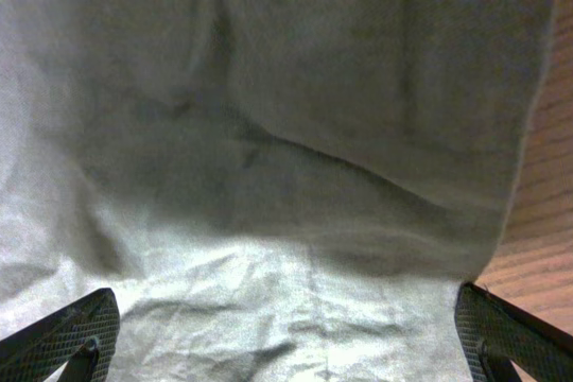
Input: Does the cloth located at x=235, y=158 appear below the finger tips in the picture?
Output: no
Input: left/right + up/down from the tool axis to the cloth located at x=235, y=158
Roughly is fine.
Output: left by 1 cm and up by 4 cm
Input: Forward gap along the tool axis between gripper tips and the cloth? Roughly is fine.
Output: 2 cm
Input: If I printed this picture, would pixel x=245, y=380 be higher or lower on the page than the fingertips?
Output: lower
